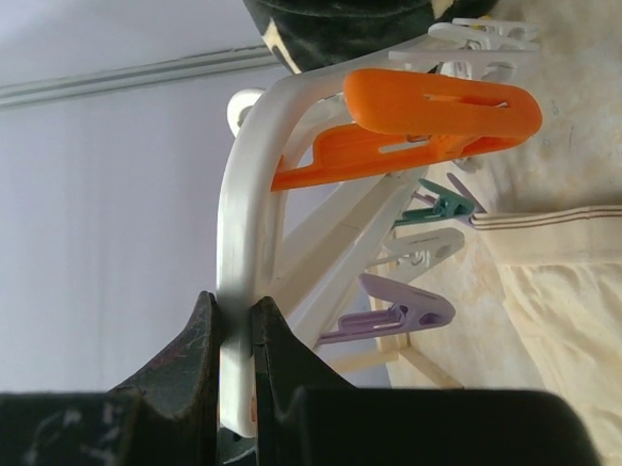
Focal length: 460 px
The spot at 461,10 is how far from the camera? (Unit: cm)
36.4 cm.
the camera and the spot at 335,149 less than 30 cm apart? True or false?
True.
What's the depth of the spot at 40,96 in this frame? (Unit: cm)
81.8 cm.
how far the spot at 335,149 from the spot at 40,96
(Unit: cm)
87.1 cm.
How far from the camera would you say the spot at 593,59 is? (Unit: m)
0.302 m.
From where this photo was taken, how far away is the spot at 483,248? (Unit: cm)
45.3 cm.
